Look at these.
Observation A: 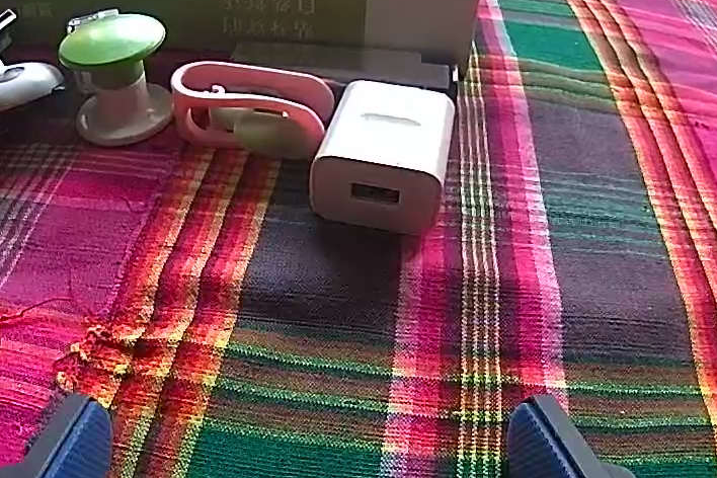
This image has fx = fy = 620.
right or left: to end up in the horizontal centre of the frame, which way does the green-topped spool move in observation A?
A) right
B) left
A
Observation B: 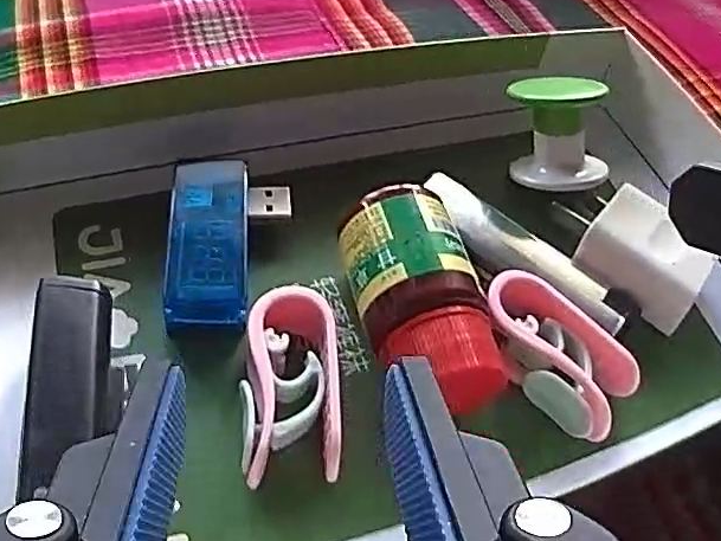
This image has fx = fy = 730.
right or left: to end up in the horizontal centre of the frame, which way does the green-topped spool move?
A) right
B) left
B
